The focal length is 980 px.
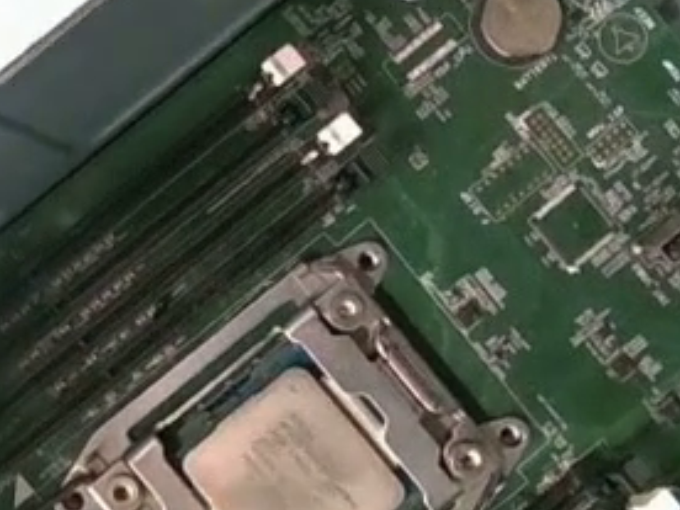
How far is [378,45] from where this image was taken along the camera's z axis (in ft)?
0.80

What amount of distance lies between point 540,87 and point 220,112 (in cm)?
8.0

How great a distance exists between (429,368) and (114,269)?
0.266 feet

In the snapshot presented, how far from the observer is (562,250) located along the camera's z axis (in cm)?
25.1

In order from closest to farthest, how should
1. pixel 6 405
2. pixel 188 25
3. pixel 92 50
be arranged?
pixel 92 50, pixel 188 25, pixel 6 405

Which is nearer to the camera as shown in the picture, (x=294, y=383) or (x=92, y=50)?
(x=92, y=50)

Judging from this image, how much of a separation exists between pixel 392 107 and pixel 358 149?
14 millimetres

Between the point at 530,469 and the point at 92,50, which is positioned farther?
the point at 530,469

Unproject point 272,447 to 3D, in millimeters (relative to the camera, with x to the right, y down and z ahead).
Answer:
(-17, 46, 236)

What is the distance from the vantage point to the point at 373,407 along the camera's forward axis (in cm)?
24.0

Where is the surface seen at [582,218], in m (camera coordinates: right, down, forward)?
(0.060, -0.010, 0.251)

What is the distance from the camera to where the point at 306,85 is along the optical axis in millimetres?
225

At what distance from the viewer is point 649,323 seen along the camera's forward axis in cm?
25.4

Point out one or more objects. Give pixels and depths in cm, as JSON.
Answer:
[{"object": "silvery cpu cover", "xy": [378, 356], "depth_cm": 24.1}]

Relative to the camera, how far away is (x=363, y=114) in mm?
244

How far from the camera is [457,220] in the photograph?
0.25 m

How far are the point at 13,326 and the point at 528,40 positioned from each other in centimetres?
14.4

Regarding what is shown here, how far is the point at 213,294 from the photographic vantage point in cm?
23.9
